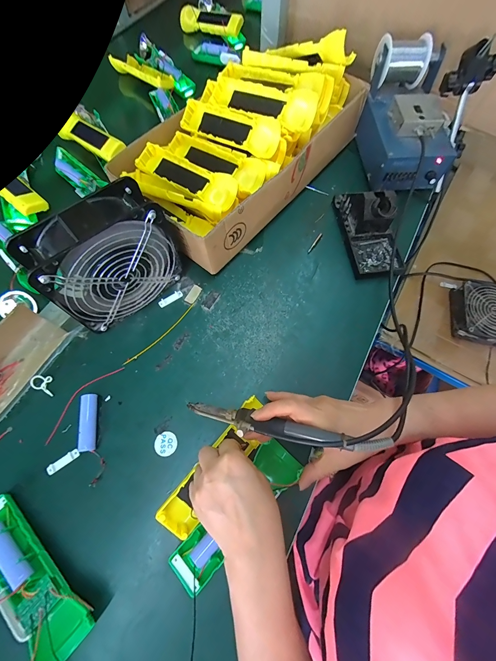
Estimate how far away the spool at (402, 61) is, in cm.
45.9
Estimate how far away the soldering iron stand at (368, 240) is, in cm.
42.4
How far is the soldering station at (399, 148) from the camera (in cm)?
47.0
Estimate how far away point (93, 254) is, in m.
0.316
